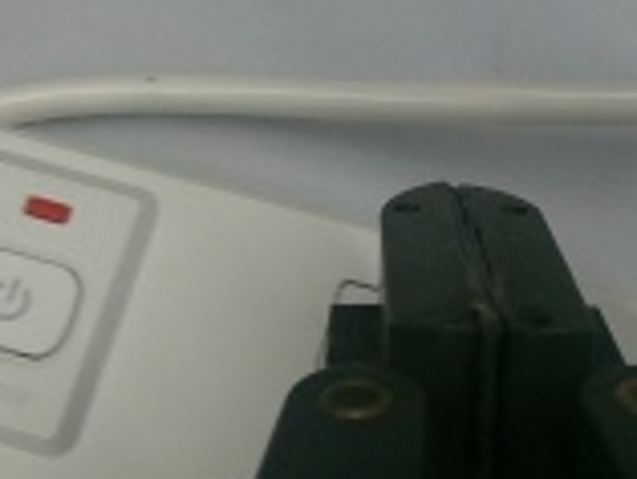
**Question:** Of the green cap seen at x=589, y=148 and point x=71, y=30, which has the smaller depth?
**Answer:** Not in view.

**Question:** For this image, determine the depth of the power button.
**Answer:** 12.6 centimeters.

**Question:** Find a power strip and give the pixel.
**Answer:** x=188, y=330

